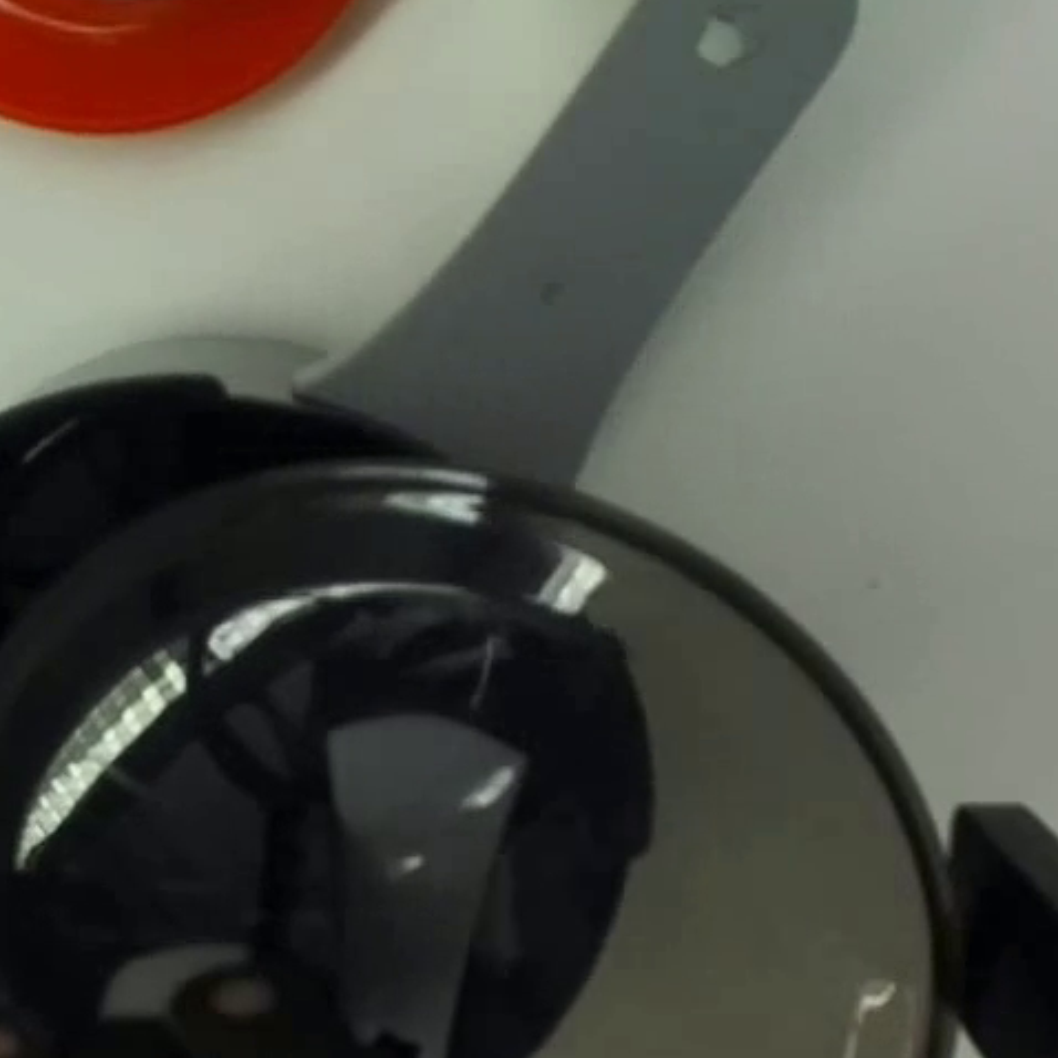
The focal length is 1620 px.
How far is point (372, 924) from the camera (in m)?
0.15
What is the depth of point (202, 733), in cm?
15.5
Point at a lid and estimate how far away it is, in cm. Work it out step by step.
Location: (401, 735)
Opposite edges: (4, 638), (939, 1000)
Span in pixels = sqrt((939 - 4)^2 + (1000 - 638)^2) = 1003 px
Real span ≈ 10.0 cm
Distance from the camera = focal length * real span / span in pixels = 1620 * 10.0 / 1003 = 16.2 cm
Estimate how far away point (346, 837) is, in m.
0.15
